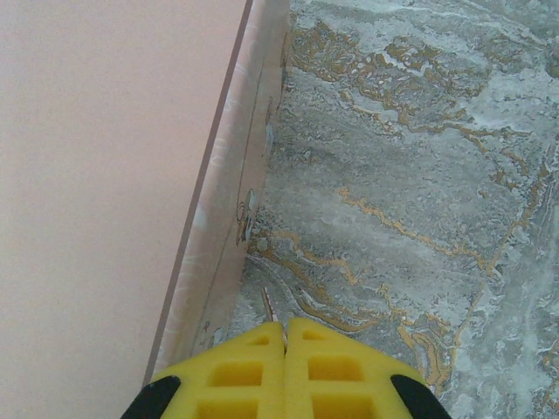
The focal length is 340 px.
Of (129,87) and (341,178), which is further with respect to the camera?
(341,178)

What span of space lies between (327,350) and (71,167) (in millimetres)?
75

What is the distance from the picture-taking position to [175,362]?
3.26 inches

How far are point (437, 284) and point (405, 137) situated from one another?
0.07 meters

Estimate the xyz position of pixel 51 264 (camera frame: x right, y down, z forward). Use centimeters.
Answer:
(-5.5, 1.3, 8.1)

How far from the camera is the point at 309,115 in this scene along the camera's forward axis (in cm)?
16.1

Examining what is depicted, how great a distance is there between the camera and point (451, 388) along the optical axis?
143 millimetres

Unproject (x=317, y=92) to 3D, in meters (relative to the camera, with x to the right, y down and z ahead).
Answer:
(0.018, -0.056, 0.163)

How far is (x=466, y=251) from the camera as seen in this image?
0.492 ft

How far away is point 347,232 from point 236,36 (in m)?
0.09

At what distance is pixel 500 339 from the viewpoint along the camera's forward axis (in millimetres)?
145

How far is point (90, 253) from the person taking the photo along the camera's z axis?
0.268 ft

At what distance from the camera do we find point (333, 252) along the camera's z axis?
153 millimetres

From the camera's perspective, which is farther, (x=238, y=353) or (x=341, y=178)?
(x=341, y=178)

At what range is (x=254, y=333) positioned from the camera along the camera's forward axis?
8.3 centimetres

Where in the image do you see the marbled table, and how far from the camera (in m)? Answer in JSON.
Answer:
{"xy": [419, 175], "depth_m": 0.155}

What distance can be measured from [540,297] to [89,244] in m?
0.17

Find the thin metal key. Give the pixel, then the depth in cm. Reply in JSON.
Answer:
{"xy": [267, 305], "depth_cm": 15.1}

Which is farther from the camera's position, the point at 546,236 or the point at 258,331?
the point at 546,236
